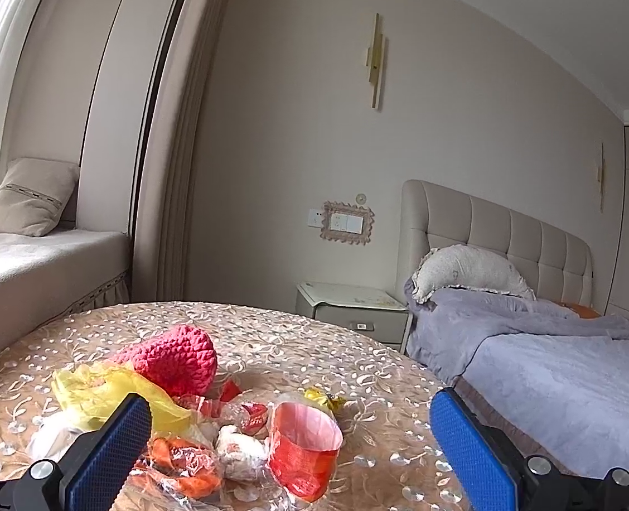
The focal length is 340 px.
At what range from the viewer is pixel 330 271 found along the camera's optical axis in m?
1.756

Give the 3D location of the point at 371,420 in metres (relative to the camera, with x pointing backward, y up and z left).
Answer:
(-0.416, -0.216, -0.079)

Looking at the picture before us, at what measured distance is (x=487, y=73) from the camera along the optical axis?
179.8 cm

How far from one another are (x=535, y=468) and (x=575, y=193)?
2.900 metres

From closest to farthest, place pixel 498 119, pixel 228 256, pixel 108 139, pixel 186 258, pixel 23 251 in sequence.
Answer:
pixel 23 251 < pixel 108 139 < pixel 186 258 < pixel 228 256 < pixel 498 119

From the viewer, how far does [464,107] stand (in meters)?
1.790

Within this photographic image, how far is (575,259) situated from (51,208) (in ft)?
10.277

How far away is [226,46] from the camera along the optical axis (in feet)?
4.805

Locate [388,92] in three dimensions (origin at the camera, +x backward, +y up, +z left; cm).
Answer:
(-168.4, 89.0, -40.4)

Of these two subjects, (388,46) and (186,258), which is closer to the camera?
(186,258)

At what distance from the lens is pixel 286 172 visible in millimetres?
1637

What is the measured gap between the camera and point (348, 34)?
1.595 m

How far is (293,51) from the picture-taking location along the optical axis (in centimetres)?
155.0

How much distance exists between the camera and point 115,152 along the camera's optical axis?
1.081m

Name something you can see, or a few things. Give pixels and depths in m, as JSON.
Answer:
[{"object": "red paper cup", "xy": [304, 451], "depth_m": 0.207}]

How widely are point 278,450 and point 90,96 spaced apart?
4.721 feet

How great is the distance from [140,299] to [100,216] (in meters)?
0.362

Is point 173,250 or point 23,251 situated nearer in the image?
point 23,251
